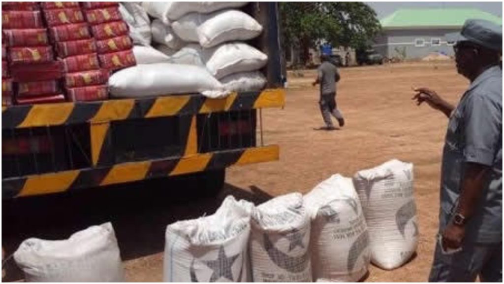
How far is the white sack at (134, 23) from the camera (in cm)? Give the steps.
Edges: (129, 1), (148, 46)
Actual size ≈ 36.6 cm
Size in the image = √((148 − 129)² + (46 − 1)²) = 49 px
Focal length ≈ 630 px
Depth = focal length × actual size ÷ size in the image = 630 × 36.6 ÷ 49 = 470.6 cm
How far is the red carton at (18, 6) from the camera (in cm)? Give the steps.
Edges: (1, 6), (39, 6)
Actual size ≈ 22.5 cm
Size in the image = 39 − 1 = 38 px
Depth = focal length × actual size ÷ size in the image = 630 × 22.5 ÷ 38 = 373.0 cm
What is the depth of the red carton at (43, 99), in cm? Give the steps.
Edges: (15, 102), (65, 97)
Actual size ≈ 28.9 cm
Size in the image = √((65 − 15)² + (102 − 97)²) = 50 px
Depth = focal length × actual size ÷ size in the image = 630 × 28.9 ÷ 50 = 364.1 cm
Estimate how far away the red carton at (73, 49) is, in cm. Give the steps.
Edges: (55, 50), (95, 44)
Actual size ≈ 24.9 cm
Size in the image = √((95 − 55)² + (50 − 44)²) = 40 px
Depth = focal length × actual size ÷ size in the image = 630 × 24.9 ÷ 40 = 392.2 cm
